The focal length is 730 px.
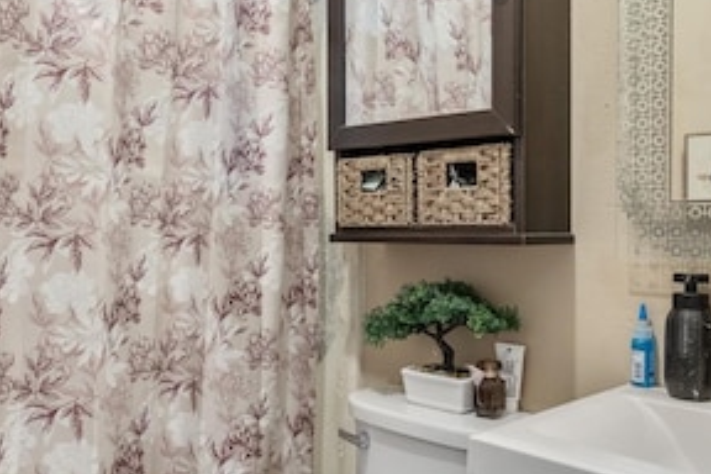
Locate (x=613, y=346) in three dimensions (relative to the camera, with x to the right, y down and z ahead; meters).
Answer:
(0.45, 0.19, 1.22)

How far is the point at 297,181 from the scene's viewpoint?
1.72m

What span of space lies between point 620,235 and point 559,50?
1.12 feet

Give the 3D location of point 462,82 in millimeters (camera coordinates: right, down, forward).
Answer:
(196, -271, 1307)

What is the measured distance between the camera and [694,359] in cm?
105

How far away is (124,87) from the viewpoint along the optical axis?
4.90 ft

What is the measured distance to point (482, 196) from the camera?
125 cm

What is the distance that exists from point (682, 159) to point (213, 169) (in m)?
0.93

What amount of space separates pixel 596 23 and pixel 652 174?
290 millimetres

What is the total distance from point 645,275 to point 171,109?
3.21ft

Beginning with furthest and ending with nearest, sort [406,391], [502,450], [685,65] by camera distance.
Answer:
[406,391]
[685,65]
[502,450]

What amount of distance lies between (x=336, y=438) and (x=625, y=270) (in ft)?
2.96

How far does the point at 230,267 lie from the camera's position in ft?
5.26

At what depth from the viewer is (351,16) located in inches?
60.3

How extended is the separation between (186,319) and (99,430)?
27cm

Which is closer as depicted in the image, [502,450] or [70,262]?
[502,450]

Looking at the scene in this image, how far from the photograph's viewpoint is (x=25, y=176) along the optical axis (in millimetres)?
1377

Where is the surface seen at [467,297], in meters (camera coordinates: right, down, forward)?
(0.22, 0.12, 1.39)

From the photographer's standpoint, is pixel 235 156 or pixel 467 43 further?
pixel 235 156

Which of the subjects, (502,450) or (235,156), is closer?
(502,450)

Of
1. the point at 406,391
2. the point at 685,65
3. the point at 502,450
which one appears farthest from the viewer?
the point at 406,391

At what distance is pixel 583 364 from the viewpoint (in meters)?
1.26

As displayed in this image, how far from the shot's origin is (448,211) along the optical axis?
1305mm
